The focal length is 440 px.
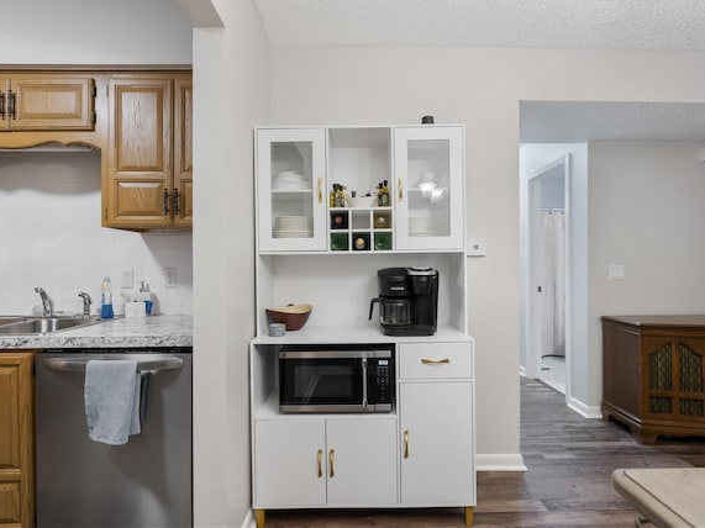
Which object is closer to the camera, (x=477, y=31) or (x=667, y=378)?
(x=477, y=31)

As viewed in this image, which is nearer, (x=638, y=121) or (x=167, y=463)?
(x=167, y=463)

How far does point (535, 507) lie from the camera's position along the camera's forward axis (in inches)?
88.6

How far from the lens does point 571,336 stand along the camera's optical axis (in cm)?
383

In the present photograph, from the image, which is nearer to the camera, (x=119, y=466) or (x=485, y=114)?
(x=119, y=466)

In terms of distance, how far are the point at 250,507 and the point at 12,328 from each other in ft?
5.25

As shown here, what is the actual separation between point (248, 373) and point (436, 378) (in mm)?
909

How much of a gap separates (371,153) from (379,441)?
1638 millimetres

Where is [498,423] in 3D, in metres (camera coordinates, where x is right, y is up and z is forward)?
(0.91, -1.00, 2.71)

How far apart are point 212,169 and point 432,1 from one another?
1.50 m

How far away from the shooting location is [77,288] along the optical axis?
2.57m

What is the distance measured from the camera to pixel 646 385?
3049 mm

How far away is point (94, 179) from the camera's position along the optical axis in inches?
102

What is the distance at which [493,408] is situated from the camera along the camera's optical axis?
8.90ft

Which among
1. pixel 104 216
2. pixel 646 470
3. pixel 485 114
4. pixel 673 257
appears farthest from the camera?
pixel 673 257

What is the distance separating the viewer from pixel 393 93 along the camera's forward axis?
8.92 ft

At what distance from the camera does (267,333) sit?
91.4 inches

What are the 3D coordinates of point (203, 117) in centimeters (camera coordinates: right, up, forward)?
(-58, 57, 170)

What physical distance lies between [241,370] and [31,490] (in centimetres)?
96

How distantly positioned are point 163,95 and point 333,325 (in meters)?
1.58

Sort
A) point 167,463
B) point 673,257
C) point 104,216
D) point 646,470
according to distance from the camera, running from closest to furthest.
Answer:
point 646,470 < point 167,463 < point 104,216 < point 673,257

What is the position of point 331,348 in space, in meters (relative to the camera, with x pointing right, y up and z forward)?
(-0.10, -0.42, 2.15)

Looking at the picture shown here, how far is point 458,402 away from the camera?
210 cm
